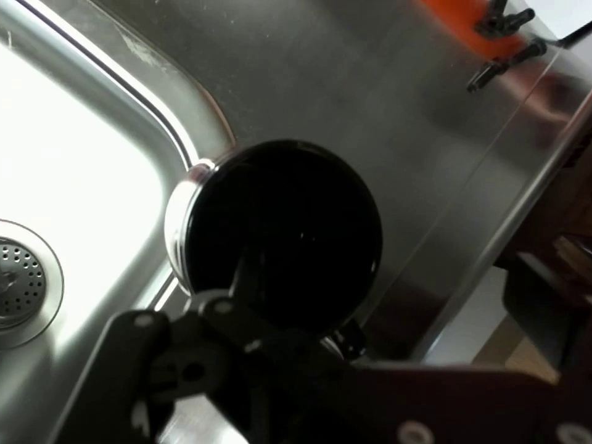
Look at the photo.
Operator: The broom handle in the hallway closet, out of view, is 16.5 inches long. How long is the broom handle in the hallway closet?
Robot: 16.5 inches
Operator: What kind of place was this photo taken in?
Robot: At a metal sink and counter
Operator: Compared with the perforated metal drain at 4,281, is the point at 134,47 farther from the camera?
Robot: no
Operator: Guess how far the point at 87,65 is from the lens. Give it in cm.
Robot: ~28.5 centimetres
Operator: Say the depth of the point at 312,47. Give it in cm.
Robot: ~38.4 centimetres
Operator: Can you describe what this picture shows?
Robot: A dark-bottomed, shiny-sided round container sits at the edge of a metal sink, with black gripper parts in the foreground and something orange on the counter near the top.
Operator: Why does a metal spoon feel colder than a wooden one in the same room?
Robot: Metal conducts heat away from your hand faster than wood does.
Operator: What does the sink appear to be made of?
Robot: It looks like it is made of stainless steel.
